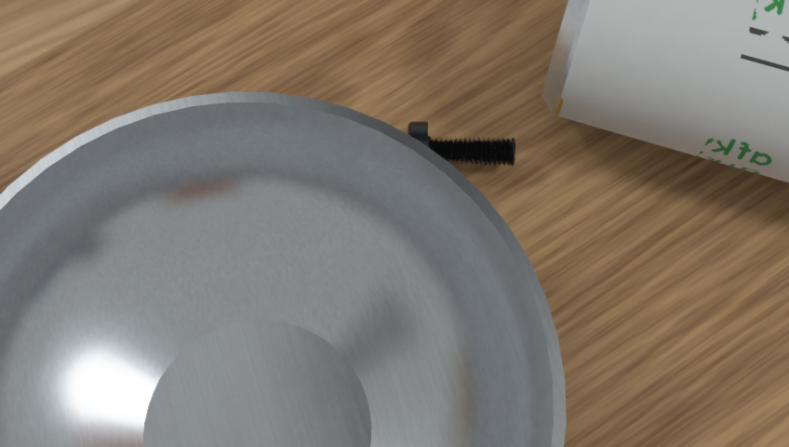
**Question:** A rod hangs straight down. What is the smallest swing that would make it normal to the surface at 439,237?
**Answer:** 55 degrees

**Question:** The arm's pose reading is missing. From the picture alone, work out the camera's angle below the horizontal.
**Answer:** 71 degrees

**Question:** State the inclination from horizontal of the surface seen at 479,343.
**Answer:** 43 degrees

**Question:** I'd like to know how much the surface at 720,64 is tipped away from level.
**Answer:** 37 degrees

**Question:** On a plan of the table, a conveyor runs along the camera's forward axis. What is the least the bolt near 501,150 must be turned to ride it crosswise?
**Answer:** 2 degrees

